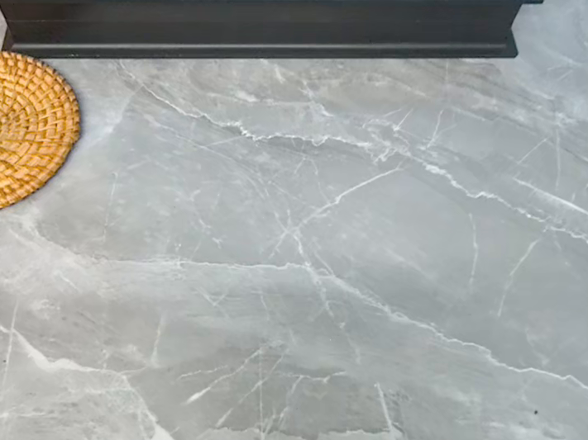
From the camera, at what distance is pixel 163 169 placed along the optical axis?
30.7cm

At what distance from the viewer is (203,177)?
0.31m

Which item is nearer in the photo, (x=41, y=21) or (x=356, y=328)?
(x=356, y=328)

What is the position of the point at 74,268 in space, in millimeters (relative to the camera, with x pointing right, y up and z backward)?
(-109, -24, -272)

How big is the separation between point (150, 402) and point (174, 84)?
18.1cm

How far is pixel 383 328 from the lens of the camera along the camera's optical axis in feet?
0.87

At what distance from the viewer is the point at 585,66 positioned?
1.203ft

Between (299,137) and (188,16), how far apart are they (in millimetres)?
92

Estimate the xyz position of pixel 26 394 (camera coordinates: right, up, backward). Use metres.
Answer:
(-0.120, -0.073, -0.237)

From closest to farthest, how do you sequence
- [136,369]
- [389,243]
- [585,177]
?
[136,369] → [389,243] → [585,177]

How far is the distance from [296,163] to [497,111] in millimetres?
125

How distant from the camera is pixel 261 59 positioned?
0.35 metres

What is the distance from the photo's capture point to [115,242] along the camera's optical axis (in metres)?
0.28

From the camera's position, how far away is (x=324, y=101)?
33.9cm

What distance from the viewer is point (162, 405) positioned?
0.784 ft

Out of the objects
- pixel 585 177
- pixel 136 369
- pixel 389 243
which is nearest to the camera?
pixel 136 369

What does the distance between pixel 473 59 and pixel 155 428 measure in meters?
0.28

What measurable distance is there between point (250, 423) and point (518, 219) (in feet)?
0.57

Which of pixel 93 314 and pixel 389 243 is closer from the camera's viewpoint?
pixel 93 314

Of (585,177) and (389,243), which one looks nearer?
(389,243)

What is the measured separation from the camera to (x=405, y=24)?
34.9 cm

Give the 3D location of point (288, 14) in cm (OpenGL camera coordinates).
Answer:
(-0.5, 10.9, -33.8)

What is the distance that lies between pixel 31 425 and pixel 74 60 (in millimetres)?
209
